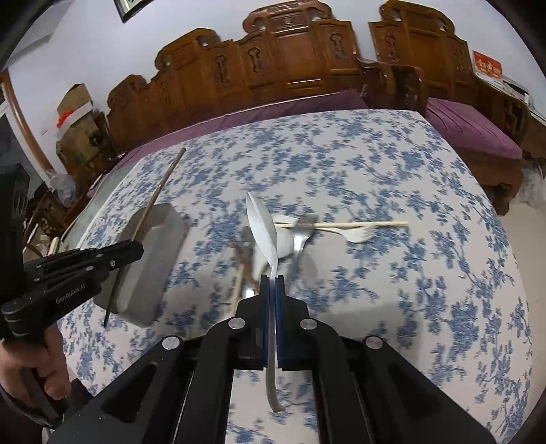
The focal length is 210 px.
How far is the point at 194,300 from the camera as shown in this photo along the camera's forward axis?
264 millimetres

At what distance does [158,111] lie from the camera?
1246mm

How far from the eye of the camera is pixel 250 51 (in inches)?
35.62

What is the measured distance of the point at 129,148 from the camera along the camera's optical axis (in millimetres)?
1495

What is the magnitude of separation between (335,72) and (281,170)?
966 millimetres

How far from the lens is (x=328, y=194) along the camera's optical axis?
1.057 ft

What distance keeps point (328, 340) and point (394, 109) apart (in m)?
0.674

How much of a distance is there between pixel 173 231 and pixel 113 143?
200.5 centimetres

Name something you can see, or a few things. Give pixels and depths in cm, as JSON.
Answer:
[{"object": "large white spoon", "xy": [261, 225], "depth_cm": 15.1}, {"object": "grey tray", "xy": [150, 266], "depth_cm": 26.5}, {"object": "metal fork", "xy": [300, 236], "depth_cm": 26.8}, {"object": "white plastic fork", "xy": [358, 236], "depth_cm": 25.4}]

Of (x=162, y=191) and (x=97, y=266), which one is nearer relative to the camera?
(x=97, y=266)

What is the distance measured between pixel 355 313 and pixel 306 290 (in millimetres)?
63

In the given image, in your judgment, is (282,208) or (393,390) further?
(282,208)

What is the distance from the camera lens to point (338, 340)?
0.220ft

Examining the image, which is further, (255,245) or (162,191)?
(162,191)

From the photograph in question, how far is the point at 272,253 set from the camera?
5.40 inches

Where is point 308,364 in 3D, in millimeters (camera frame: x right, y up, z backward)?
(14, -50, -66)

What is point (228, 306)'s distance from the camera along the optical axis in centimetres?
24.6

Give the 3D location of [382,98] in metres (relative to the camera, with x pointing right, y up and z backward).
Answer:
(0.388, 0.463, -0.559)
